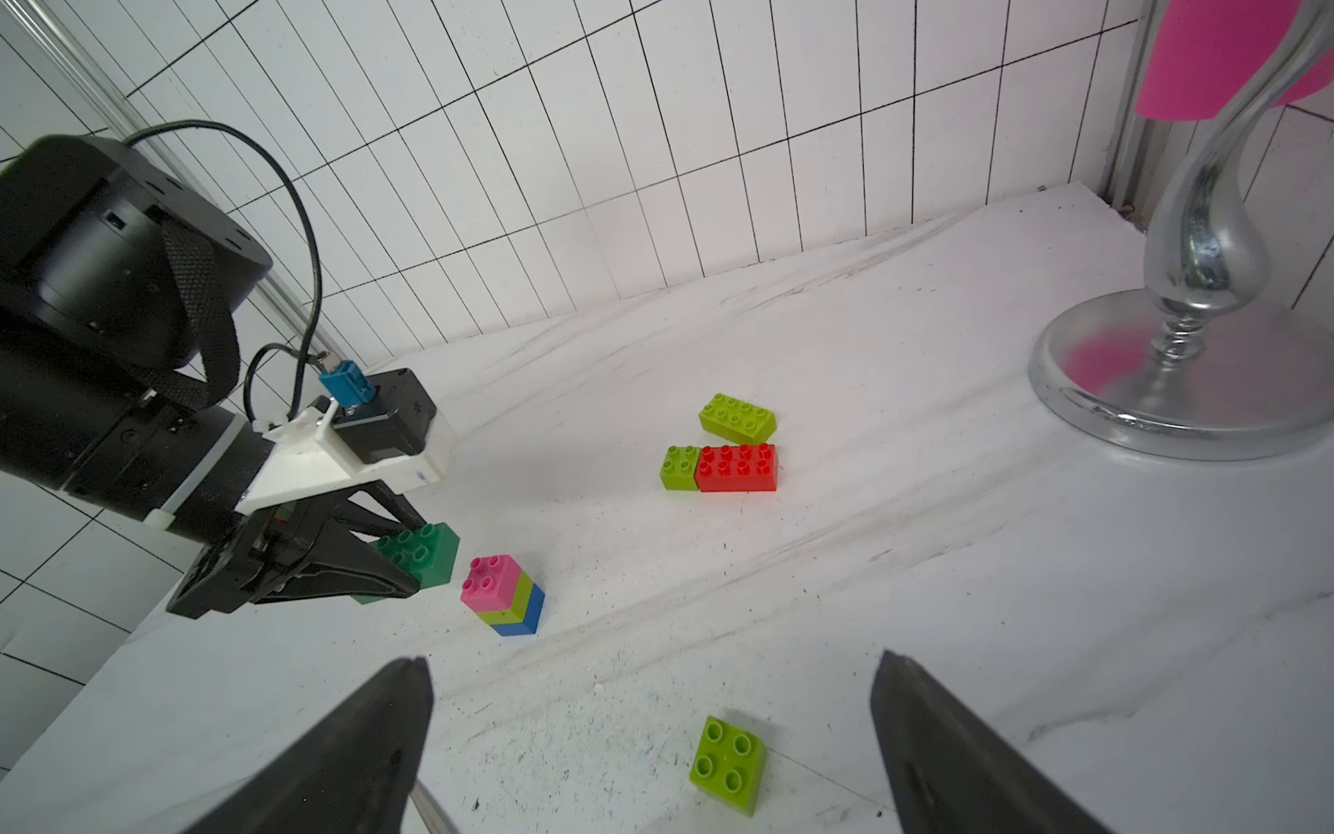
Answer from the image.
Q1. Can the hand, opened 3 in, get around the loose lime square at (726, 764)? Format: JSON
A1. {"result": true}

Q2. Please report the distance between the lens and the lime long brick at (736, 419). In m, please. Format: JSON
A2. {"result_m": 0.423}

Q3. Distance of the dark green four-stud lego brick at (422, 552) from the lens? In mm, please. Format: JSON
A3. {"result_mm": 296}

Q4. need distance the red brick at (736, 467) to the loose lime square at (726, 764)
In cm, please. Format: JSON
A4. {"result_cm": 19.0}

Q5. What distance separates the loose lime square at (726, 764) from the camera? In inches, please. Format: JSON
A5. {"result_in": 9.8}

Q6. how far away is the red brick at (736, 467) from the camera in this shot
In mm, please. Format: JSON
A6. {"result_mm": 379}

